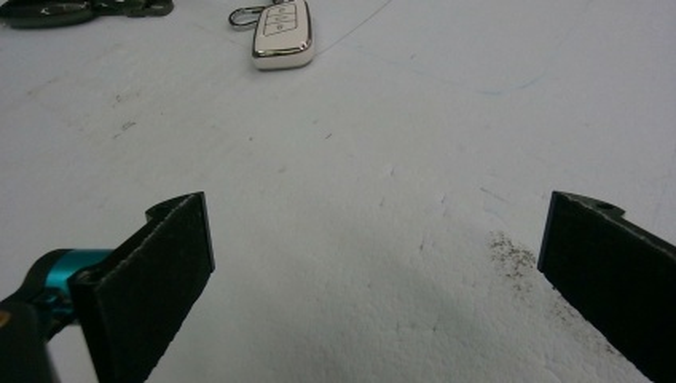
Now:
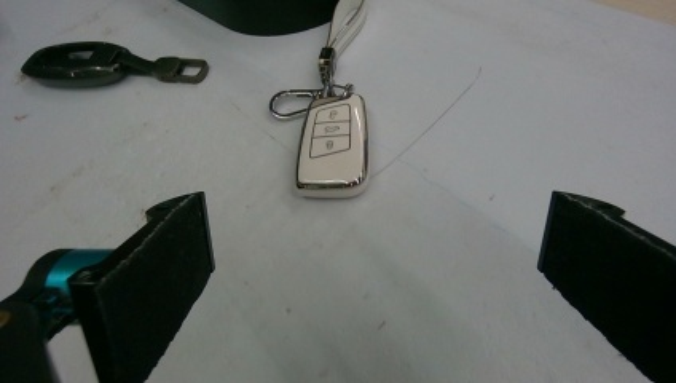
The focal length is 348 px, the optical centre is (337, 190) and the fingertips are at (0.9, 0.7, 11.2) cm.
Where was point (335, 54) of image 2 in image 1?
out of view
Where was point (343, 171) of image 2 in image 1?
[292, 41]
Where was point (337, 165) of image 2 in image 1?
[286, 38]
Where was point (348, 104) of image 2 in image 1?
[293, 4]
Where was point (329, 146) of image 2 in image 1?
[279, 27]
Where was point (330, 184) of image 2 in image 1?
[282, 49]
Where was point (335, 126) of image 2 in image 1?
[283, 16]
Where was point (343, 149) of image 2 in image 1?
[291, 28]
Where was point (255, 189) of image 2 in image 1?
[219, 71]
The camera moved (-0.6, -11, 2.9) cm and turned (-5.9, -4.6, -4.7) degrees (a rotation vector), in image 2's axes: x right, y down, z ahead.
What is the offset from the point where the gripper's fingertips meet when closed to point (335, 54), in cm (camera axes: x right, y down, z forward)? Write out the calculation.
Match in image 1: out of view, so can't triangulate
Estimated depth ≈ 24.7 cm
Right of the camera = (x - centre x) * depth / focal length = (335 - 337) * 24.7 / 348 = -0.1 cm
Down from the camera = (y - centre y) * depth / focal length = (54 - 190) * 24.7 / 348 = -9.7 cm
From the fingertips = (right, down, depth) - fingertips = (-0.1, -9.7, 24.7) - (0.9, 0.7, 11.2) = (-1.0, -10.4, 13.5) cm
Is that point where the fingertips would close? no
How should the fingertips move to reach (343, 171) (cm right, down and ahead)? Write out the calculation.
Match in image 1: (292, 41)
Lens distortion: small
With the camera's turn undone = (292, 41) rotated by (5.9, 4.6, 4.7) degrees = (333, -5)
Parallax in y = -5 - 171 = -176 px
Pixels from centre = -5 - 190 = -195 px
Depth = (focal length * move down - pixels from centre * move ahead) / parallax = (348 * (-11) - (-195) * 2.9) / (-176) = (-3828 - (-565.5)) / (-176) = -3262.5 / (-176) = 18.5 cm
Right of the camera = (x - centre x) * depth / focal length = (343 - 337) * 18.5 / 348 = 0.3 cm
Down from the camera = (y - centre y) * depth / focal length = (171 - 190) * 18.5 / 348 = -1.0 cm
From the fingertips = (right, down, depth) - fingertips = (0.3, -1.0, 18.5) - (0.9, 0.7, 11.2) = (-0.6, -1.7, 7.3) cm
Is that point where the fingertips would close? no
